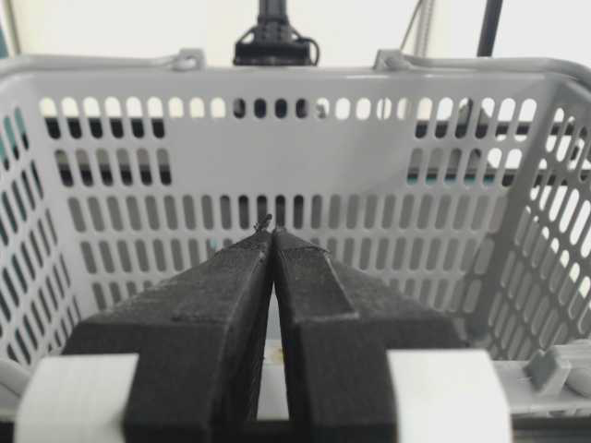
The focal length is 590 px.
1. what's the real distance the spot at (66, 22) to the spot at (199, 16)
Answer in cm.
Measured in 3D, the distance from the spot at (66, 22) to the spot at (199, 16) is 22.3 centimeters.
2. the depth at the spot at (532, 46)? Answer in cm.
From the viewpoint of this photo, the spot at (532, 46) is 110.5 centimeters away.
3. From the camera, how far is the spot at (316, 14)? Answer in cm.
The range from the camera to the spot at (316, 14) is 97.9 centimeters.
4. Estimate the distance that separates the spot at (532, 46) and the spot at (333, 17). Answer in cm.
The Euclidean distance from the spot at (532, 46) to the spot at (333, 17) measures 40.4 centimeters.
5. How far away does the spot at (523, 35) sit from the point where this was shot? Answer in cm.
The spot at (523, 35) has a depth from the camera of 109.1 centimeters.
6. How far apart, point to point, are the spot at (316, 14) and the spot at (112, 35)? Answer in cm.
The actual distance between the spot at (316, 14) and the spot at (112, 35) is close to 34.3 centimeters.
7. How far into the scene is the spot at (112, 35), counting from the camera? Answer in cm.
From where the picture was taken, the spot at (112, 35) is about 98.1 centimeters away.
